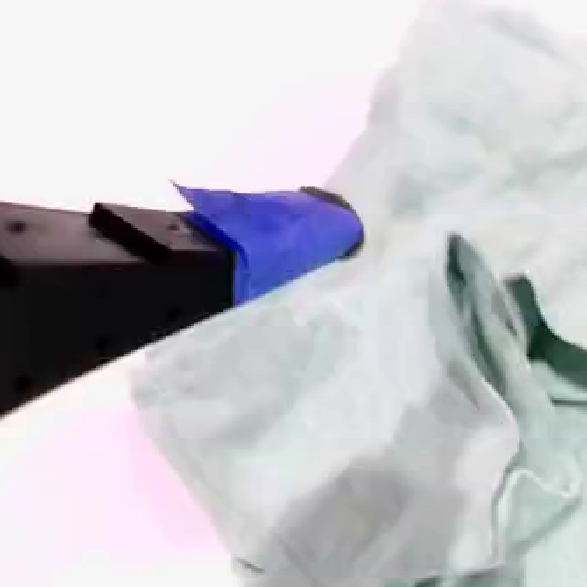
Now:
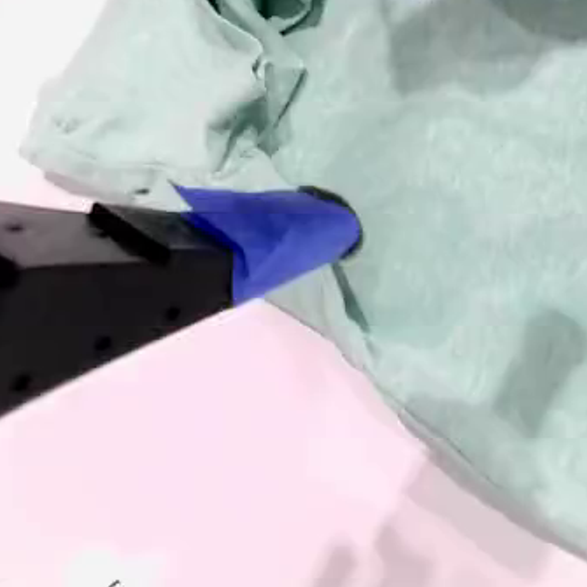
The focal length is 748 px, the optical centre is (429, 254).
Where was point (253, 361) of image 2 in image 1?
out of view
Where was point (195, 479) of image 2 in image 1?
out of view
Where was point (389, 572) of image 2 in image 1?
out of view
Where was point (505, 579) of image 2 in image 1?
out of view
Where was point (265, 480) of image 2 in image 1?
out of view
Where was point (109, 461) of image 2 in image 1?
out of view
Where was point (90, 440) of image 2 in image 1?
out of view
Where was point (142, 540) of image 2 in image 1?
out of view
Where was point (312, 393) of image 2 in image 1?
out of view
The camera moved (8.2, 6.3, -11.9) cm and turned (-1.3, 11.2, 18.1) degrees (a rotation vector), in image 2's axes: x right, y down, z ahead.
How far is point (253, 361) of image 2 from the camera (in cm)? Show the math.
Same point in image 1: out of view, so can't triangulate
Estimated depth: about 22.6 cm
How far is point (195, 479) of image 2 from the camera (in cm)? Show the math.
Same point in image 1: out of view, so can't triangulate
Estimated depth: about 22.9 cm
